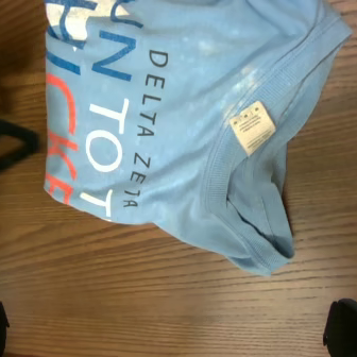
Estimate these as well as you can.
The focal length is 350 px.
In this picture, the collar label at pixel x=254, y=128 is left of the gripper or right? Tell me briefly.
Hmm, right.
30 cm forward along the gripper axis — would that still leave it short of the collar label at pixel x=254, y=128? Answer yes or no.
no
